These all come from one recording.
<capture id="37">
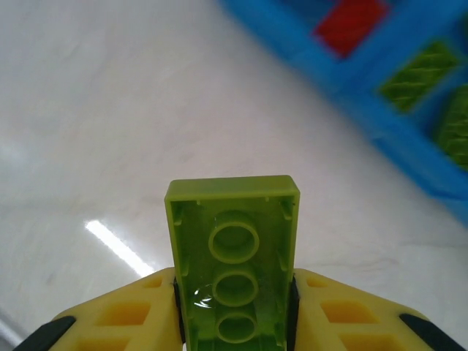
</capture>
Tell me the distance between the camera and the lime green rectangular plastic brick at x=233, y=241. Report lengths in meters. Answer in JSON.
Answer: {"estimate_m": 0.078}
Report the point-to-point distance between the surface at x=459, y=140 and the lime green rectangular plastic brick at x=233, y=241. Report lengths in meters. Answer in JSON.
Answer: {"estimate_m": 0.244}
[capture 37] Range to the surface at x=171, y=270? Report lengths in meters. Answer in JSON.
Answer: {"estimate_m": 0.088}
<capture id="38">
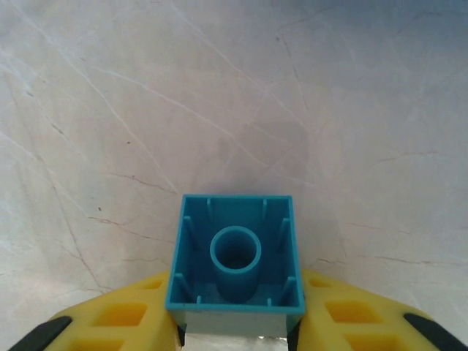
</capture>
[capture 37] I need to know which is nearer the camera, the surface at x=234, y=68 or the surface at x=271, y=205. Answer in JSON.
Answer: {"estimate": "surface at x=271, y=205"}
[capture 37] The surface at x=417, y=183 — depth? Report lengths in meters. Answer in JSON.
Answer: {"estimate_m": 0.231}
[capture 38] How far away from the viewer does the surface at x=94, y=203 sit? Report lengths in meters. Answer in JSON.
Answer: {"estimate_m": 0.098}
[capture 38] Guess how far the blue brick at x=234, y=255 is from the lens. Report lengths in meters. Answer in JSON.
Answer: {"estimate_m": 0.087}
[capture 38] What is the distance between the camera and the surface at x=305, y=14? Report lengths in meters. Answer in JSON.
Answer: {"estimate_m": 0.087}
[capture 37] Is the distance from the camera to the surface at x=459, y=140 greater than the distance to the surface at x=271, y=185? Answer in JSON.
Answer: {"estimate": true}
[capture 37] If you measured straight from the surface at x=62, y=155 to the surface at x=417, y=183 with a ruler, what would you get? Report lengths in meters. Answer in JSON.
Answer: {"estimate_m": 0.306}
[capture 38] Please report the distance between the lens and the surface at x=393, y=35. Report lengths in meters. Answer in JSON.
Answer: {"estimate_m": 0.086}
